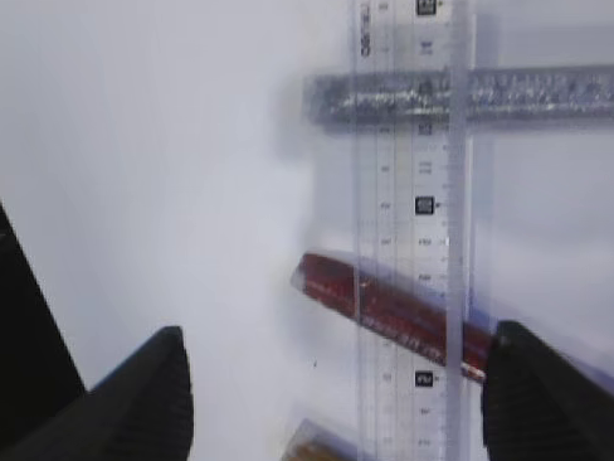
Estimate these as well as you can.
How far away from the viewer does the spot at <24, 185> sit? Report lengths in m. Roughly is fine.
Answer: around 0.20 m
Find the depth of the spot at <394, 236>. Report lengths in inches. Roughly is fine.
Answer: around 7 in
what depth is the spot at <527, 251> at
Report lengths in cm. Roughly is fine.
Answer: around 18 cm
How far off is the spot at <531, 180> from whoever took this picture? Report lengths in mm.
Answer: around 172 mm
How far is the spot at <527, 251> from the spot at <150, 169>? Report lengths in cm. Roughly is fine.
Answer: around 12 cm
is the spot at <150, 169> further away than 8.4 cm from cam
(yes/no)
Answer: yes
